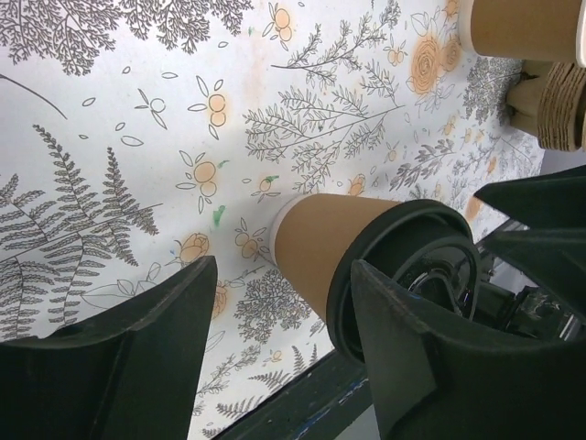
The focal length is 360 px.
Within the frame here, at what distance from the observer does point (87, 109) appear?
151mm

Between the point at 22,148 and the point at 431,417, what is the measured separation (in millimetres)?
165

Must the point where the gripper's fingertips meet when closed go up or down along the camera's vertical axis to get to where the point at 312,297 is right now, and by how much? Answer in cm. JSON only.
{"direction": "down", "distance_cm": 1.9}

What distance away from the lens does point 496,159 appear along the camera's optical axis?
449 millimetres

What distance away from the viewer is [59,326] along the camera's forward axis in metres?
0.170

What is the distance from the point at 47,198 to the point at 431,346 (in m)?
0.157

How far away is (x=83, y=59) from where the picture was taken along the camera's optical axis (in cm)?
14.5

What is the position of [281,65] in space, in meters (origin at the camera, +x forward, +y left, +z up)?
(0.206, 0.002, 0.091)

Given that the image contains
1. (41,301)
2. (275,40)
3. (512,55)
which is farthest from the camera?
(512,55)

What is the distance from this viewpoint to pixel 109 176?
0.540 feet

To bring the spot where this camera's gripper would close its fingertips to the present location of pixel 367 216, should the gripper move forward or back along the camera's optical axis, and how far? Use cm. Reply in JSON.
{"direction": "forward", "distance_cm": 2.3}

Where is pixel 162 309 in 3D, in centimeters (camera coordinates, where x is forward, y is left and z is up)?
(9.0, 3.1, -2.2)

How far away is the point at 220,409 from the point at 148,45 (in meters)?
0.238

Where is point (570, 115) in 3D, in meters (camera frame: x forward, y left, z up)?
(0.356, -0.286, 0.107)

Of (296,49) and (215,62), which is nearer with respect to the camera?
(215,62)

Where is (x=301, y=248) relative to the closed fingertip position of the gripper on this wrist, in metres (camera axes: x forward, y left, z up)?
(0.048, -0.010, 0.004)

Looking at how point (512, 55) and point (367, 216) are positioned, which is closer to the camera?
point (367, 216)

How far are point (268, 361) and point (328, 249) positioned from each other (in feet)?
0.474

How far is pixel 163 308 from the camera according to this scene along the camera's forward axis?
0.091 metres

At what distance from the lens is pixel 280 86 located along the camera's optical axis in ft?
0.688

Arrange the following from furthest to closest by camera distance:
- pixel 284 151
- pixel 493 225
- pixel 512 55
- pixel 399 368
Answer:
pixel 493 225
pixel 512 55
pixel 284 151
pixel 399 368

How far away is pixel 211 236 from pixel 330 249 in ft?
0.245

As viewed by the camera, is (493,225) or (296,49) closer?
(296,49)

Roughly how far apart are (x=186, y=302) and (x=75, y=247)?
0.087 meters

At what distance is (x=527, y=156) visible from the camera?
1.702 feet

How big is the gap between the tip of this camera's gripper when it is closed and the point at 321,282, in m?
0.030

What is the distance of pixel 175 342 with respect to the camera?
3.88 inches
